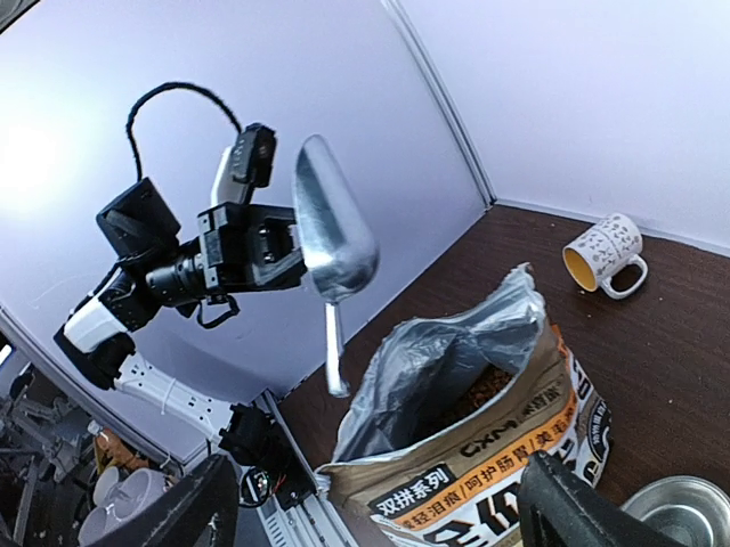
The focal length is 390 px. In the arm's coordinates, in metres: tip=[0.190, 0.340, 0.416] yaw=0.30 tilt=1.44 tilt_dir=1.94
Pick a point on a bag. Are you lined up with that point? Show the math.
Bag: at (441, 489)
Going straight down, the gripper lands: below the picture
Gap right in the picture: about -0.029 m
Gap up in the picture: about 0.062 m
Picture right, in the arm's axes = (cos(yaw), sin(yaw)) = (cos(0.30), sin(0.30)) = (0.955, 0.296)
Picture up, in the arm's axes = (-sin(yaw), cos(yaw)) = (-0.296, 0.955)
Move = gap right * picture right + gap up * picture up = -0.029 * (0.955, 0.296) + 0.062 * (-0.296, 0.955) = (-0.046, 0.051) m
Target = tip + move = (0.190, 0.340) + (-0.046, 0.051) = (0.144, 0.391) m
Length of the move = sqrt((-0.046)^2 + 0.051^2) = 0.069 m
Lined up (within 0.02 m)? 0.069 >= 0.02, so no
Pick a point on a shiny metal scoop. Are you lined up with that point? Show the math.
Shiny metal scoop: at (338, 244)
Going straight down, the gripper lands: below the picture
Gap right in the picture: about -0.029 m
Gap up in the picture: about 0.161 m
Picture right, in the arm's axes = (cos(yaw), sin(yaw)) = (cos(0.30), sin(0.30)) = (0.955, 0.296)
Picture up, in the arm's axes = (-sin(yaw), cos(yaw)) = (-0.296, 0.955)
Move = gap right * picture right + gap up * picture up = -0.029 * (0.955, 0.296) + 0.161 * (-0.296, 0.955) = (-0.075, 0.145) m
Target = tip + move = (0.190, 0.340) + (-0.075, 0.145) = (0.115, 0.485) m
Length of the move = sqrt((-0.075)^2 + 0.145^2) = 0.163 m
Lined up (within 0.02 m)? 0.163 >= 0.02, so no
